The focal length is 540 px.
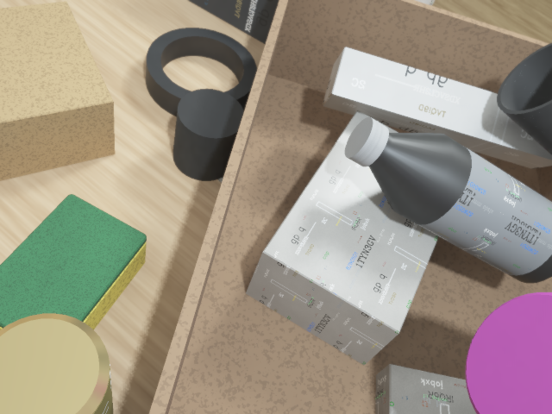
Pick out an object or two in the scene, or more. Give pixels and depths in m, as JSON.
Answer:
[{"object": "bottle", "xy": [459, 197], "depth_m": 0.346}]

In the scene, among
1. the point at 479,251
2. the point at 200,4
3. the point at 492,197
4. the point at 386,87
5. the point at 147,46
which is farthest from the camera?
the point at 200,4

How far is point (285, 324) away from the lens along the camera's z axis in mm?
392

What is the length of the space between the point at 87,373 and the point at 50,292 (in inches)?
5.11

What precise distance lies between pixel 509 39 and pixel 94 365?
41.9 cm

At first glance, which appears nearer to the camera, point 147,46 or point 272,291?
point 272,291

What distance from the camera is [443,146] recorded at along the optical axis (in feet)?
1.142

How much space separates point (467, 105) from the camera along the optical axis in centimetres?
42.6

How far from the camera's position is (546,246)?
36.9 cm

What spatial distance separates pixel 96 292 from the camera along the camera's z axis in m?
0.338

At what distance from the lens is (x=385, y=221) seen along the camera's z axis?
384mm

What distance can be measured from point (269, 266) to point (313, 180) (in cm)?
7.5

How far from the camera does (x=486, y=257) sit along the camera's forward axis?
380 mm

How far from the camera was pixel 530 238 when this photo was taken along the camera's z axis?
14.37 inches

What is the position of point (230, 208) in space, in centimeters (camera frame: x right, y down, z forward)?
(-3.7, 0.1, 43.8)

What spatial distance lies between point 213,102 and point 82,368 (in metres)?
0.259

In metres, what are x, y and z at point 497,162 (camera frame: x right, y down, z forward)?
(0.221, -0.044, 0.541)

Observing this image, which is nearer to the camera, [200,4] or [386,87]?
[386,87]
